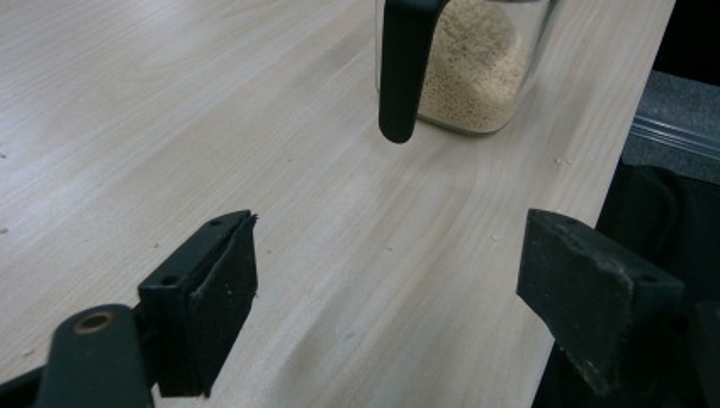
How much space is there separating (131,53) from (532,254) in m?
0.265

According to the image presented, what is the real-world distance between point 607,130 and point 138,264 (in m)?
0.224

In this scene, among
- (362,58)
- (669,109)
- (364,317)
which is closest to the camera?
(364,317)

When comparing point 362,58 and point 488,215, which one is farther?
point 362,58

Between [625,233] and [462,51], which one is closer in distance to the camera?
[462,51]

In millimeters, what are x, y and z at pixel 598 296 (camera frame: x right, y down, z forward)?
(46, 18, 71)

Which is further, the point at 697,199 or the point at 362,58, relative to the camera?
the point at 697,199

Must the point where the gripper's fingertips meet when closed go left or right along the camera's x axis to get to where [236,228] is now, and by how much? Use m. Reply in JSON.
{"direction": "left", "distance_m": 0.039}

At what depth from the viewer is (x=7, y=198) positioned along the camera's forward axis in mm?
169

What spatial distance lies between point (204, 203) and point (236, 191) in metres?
0.015

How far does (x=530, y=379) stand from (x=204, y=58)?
242mm

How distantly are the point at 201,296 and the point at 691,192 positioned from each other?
1.156 feet

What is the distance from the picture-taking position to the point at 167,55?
0.773 ft

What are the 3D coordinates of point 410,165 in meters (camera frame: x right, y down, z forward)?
(0.023, -0.018, 0.173)

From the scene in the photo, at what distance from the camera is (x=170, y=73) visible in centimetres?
22.3

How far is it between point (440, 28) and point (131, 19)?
24.0 cm

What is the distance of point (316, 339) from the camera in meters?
0.128

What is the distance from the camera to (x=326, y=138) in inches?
7.30

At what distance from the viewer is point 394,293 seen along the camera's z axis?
5.40 inches

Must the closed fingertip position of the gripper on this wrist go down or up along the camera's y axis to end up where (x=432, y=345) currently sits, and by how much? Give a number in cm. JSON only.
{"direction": "down", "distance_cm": 4.1}

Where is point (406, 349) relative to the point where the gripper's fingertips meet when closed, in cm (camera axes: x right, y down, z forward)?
(0.6, 4.2, 1.2)

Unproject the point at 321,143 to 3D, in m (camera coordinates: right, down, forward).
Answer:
(-0.019, -0.030, 0.184)

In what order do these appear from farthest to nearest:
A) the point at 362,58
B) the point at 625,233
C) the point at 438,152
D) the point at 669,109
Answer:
the point at 669,109 > the point at 625,233 > the point at 362,58 > the point at 438,152

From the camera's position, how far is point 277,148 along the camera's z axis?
7.18 inches

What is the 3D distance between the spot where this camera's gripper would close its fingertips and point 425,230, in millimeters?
43

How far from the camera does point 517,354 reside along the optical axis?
0.123 meters

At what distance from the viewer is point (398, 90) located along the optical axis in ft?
0.457
